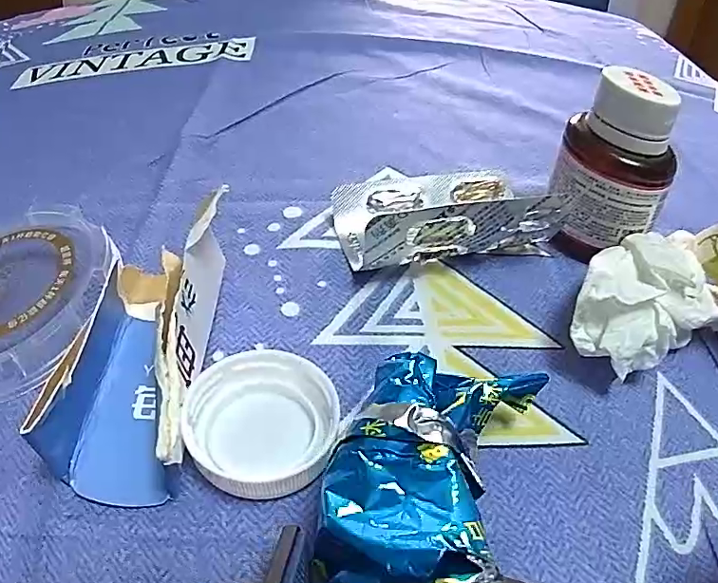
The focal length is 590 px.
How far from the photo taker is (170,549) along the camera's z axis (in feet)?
0.411

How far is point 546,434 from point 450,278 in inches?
2.62

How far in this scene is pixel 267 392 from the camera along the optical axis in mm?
153

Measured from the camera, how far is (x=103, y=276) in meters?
0.183

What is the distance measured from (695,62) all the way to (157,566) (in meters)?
2.117

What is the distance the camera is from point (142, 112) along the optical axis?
11.38 inches

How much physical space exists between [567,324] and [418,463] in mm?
105

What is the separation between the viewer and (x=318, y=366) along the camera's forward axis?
0.556 ft

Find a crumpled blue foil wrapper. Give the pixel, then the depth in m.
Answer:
[414, 488], 0.098 m

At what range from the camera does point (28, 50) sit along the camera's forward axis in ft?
1.290

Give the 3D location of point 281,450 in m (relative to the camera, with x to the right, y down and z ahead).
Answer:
(-0.020, 0.040, 0.142)

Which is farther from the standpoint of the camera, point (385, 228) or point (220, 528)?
point (385, 228)

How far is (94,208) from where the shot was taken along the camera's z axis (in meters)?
0.225

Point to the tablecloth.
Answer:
(286,127)

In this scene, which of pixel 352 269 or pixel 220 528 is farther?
pixel 352 269

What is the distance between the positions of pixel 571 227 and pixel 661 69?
30.9 cm

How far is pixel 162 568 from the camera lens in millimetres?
121

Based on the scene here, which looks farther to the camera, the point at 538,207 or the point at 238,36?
the point at 238,36

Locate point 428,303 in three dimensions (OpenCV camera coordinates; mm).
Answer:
(23, 4, 190)

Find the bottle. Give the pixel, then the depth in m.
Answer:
(618, 165), 0.185 m
